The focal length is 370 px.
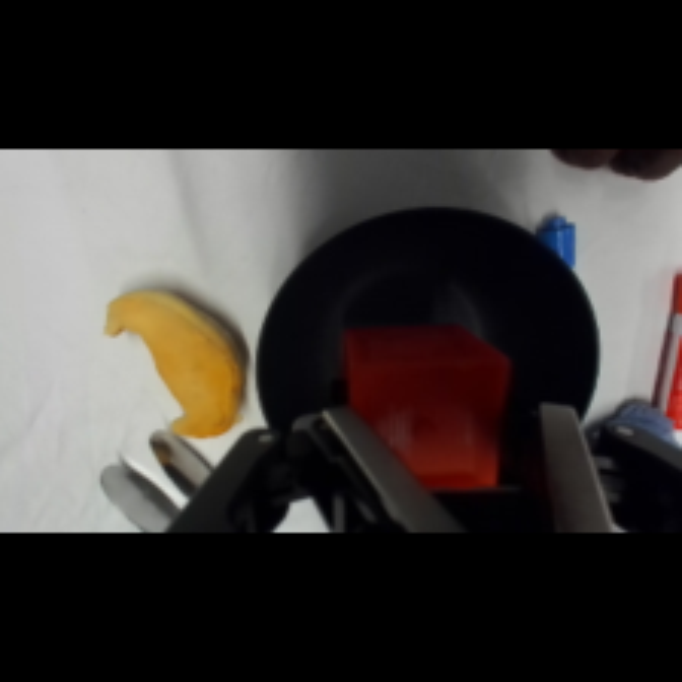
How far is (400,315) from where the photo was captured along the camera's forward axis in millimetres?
243

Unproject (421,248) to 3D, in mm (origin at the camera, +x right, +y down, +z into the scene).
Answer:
(47, -58, 219)

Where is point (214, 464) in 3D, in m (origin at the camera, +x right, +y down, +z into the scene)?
(-0.100, 0.093, 0.288)

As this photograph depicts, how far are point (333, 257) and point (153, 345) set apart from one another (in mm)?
129

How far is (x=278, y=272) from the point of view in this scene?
24.0 cm

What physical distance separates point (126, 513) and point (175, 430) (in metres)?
0.08

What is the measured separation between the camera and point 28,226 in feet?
0.78

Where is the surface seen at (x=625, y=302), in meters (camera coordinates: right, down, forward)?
(0.182, -0.028, 0.237)

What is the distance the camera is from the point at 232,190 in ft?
0.74

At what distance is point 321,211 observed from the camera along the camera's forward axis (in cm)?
22.7

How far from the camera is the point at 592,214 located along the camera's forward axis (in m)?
0.22

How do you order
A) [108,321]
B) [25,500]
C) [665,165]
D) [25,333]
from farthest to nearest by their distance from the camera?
[25,500] → [25,333] → [108,321] → [665,165]

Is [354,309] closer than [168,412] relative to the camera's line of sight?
Yes

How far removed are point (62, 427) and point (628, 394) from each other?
416mm

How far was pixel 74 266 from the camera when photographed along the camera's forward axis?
24.4 cm

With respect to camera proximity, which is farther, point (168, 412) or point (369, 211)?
point (168, 412)

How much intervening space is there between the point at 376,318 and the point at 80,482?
0.27m

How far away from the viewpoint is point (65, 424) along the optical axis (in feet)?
0.93

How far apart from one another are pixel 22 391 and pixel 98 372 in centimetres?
6.4

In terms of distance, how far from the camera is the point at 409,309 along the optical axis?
241 mm

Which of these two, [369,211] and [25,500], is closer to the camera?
[369,211]

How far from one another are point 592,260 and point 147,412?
323 mm

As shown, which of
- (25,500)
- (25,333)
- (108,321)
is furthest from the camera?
(25,500)
